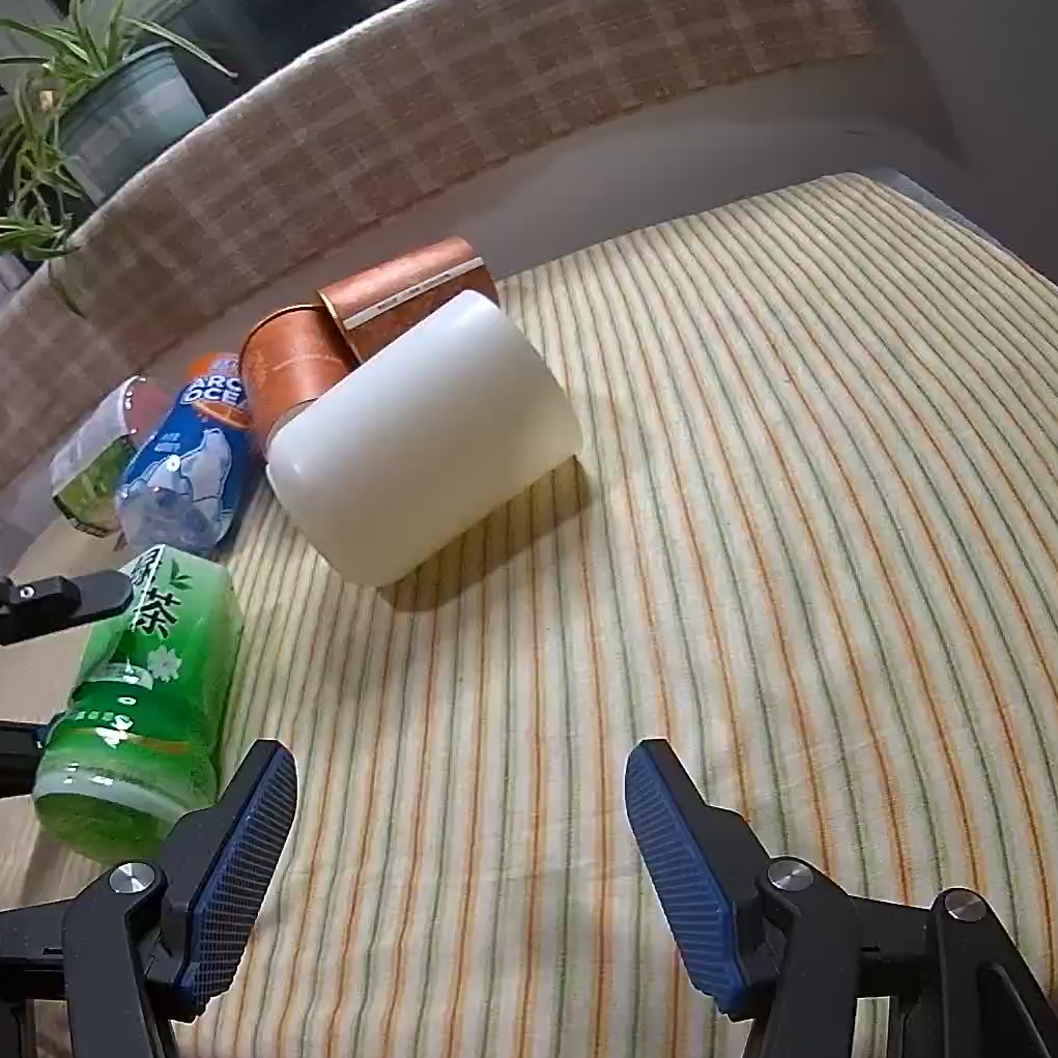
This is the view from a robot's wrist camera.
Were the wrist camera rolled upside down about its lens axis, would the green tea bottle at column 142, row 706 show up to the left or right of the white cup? right
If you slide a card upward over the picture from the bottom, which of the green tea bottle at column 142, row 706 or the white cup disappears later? the white cup
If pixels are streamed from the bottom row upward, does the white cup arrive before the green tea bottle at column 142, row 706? no
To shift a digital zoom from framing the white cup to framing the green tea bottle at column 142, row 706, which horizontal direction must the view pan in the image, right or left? left
